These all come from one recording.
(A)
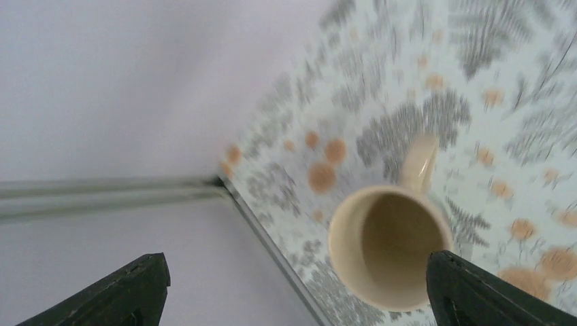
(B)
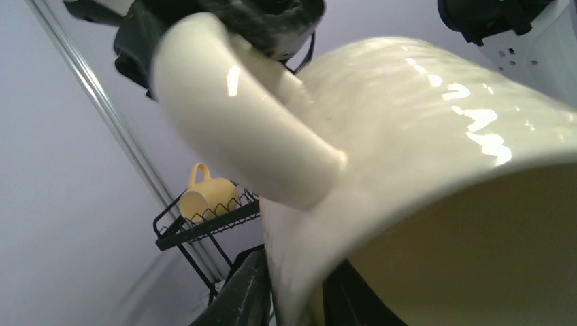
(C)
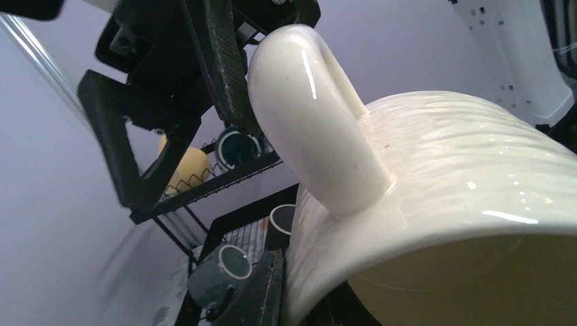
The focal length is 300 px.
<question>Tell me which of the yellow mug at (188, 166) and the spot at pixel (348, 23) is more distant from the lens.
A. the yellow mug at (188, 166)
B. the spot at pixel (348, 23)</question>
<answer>B. the spot at pixel (348, 23)</answer>
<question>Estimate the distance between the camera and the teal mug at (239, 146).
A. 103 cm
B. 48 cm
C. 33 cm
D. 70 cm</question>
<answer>B. 48 cm</answer>
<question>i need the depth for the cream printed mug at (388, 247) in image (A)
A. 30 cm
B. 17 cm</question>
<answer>A. 30 cm</answer>
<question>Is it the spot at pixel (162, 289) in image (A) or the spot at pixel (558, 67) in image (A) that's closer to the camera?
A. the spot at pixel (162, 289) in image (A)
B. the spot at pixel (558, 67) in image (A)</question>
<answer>A. the spot at pixel (162, 289) in image (A)</answer>
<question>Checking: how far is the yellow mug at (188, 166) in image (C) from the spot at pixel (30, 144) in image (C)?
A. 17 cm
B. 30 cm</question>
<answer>B. 30 cm</answer>
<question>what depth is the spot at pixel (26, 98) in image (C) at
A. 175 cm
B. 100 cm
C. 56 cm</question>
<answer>C. 56 cm</answer>
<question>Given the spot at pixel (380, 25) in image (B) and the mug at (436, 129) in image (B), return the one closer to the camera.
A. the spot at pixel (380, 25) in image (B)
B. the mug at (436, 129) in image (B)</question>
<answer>B. the mug at (436, 129) in image (B)</answer>
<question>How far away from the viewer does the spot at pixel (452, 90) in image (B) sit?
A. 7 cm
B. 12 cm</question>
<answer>A. 7 cm</answer>
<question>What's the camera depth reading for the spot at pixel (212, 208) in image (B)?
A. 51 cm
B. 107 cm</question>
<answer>A. 51 cm</answer>
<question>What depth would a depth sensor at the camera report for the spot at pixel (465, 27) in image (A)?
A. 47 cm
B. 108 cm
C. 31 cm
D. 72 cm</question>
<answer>C. 31 cm</answer>
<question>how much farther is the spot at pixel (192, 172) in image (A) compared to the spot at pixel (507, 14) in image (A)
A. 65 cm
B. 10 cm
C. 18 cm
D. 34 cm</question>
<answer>C. 18 cm</answer>
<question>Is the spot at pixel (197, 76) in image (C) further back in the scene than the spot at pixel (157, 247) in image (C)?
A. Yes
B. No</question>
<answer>B. No</answer>
